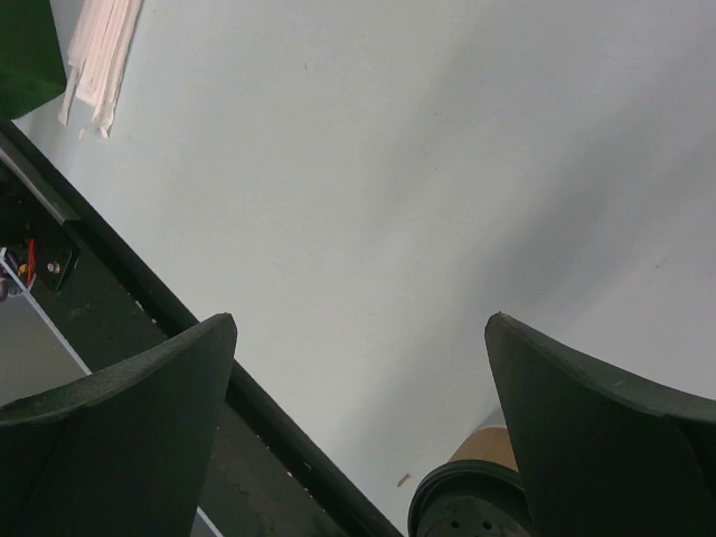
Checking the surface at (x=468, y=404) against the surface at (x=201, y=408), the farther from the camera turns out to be the surface at (x=468, y=404).
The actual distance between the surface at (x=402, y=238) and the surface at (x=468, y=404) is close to 13.5 centimetres.
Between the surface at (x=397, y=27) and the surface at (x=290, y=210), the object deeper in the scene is the surface at (x=290, y=210).
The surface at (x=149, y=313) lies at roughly 46.2 centimetres from the camera.
